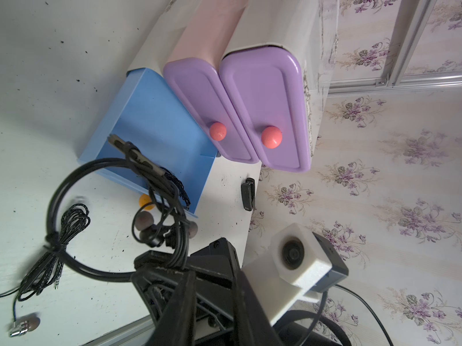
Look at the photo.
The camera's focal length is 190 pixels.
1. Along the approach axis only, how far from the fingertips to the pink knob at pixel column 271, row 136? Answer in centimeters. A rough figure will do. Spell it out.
fifteen centimetres
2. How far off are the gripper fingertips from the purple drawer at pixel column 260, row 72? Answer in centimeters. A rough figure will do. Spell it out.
fifteen centimetres
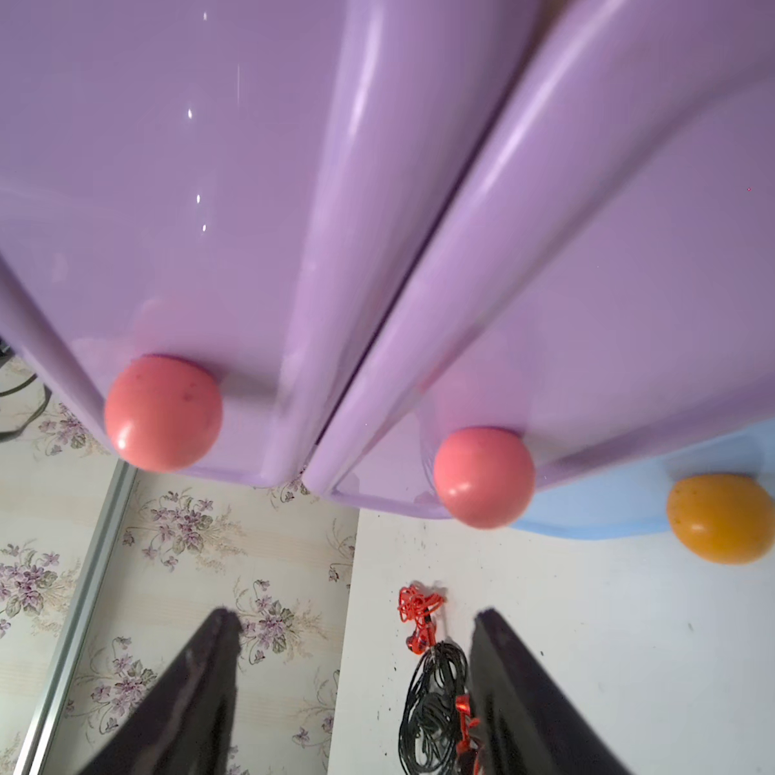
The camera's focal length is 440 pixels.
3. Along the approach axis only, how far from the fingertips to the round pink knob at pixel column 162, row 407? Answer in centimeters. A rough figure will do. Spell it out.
one centimetre
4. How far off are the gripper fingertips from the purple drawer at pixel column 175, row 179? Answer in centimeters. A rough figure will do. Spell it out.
nine centimetres
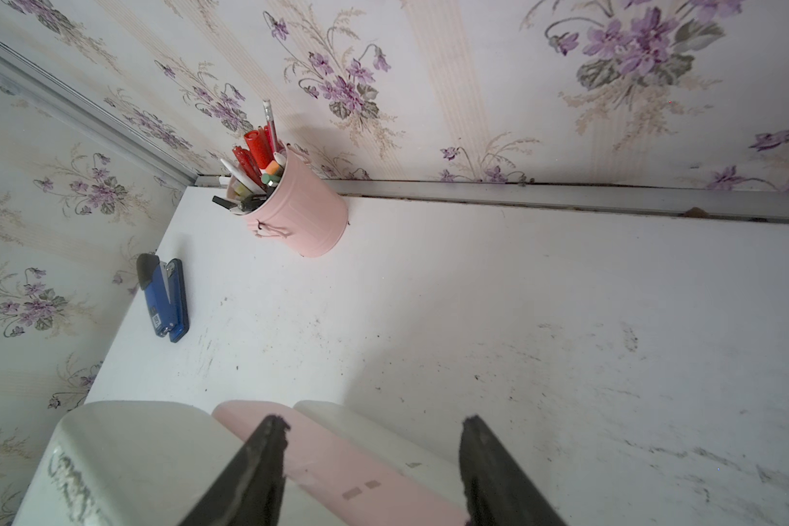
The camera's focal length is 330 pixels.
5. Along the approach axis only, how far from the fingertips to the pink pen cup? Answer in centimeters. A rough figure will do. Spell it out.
twenty-eight centimetres
